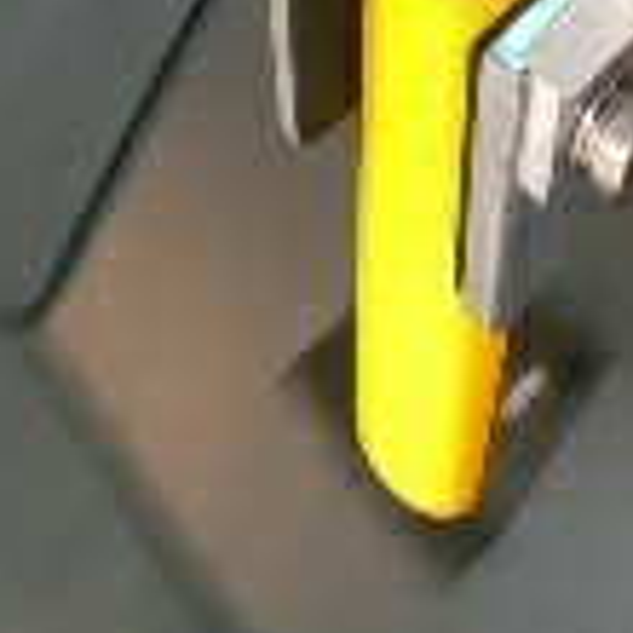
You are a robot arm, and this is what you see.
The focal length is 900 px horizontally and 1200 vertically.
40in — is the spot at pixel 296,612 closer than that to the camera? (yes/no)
yes
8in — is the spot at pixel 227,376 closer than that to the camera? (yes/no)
no
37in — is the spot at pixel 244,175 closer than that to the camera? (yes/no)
yes
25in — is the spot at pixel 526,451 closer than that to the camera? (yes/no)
yes
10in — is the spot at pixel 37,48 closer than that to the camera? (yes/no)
no
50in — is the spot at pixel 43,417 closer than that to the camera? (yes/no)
yes
